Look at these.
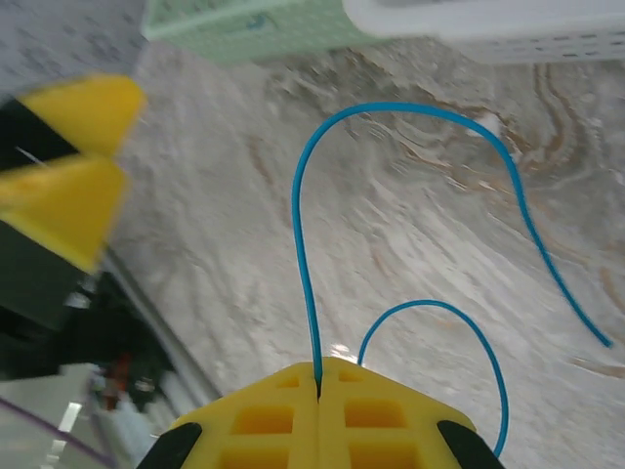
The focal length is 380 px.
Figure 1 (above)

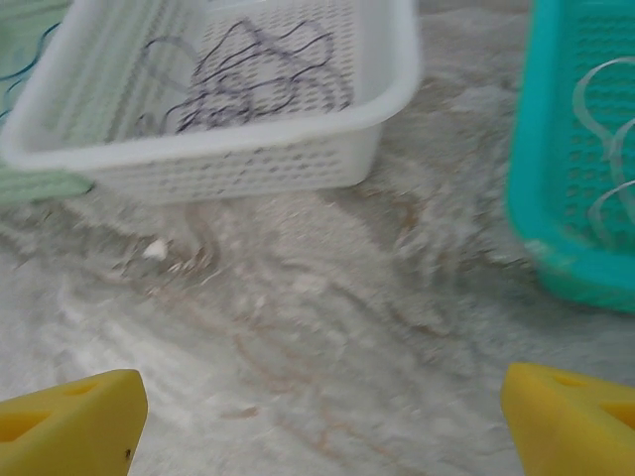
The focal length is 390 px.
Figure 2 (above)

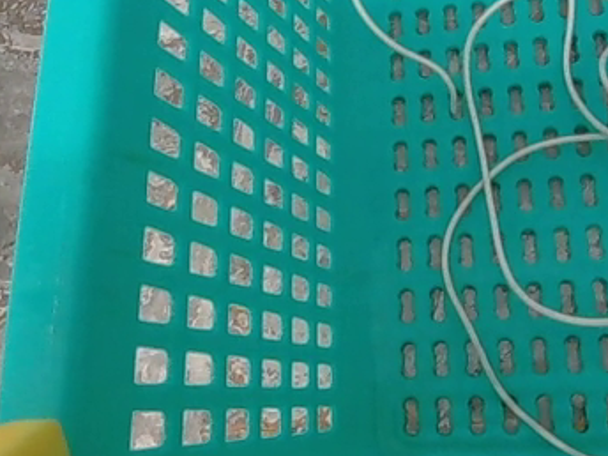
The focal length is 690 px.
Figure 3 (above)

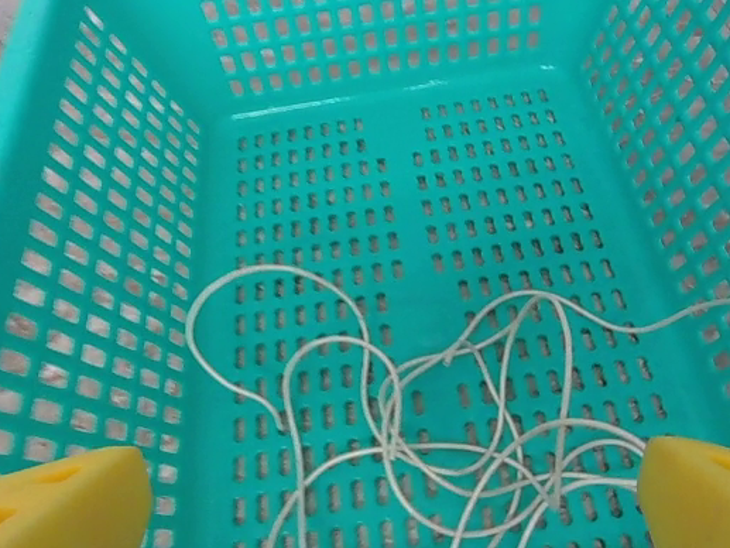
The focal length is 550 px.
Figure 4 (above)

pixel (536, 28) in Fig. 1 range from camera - 13.6 centimeters
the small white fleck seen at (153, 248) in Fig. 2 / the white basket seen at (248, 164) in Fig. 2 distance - 12.1 centimeters
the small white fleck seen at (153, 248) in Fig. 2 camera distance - 31.1 centimeters
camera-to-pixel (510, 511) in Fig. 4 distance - 19.0 centimeters
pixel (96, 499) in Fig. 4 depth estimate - 8.2 centimeters
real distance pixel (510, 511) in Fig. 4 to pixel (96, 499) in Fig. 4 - 14.9 centimeters
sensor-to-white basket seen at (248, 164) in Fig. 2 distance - 25.0 centimeters
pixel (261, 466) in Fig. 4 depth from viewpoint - 21.7 centimeters
